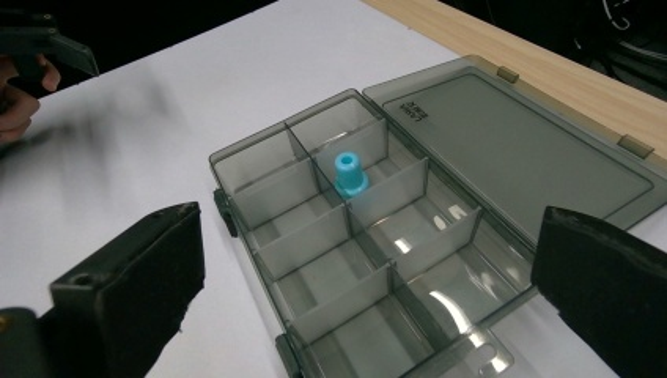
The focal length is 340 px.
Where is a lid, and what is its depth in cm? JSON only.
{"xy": [534, 159], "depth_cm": 25.5}
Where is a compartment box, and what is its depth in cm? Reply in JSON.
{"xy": [392, 266], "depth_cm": 18.4}
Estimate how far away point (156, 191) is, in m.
0.307
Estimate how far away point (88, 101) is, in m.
0.421
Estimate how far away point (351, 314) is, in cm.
20.3
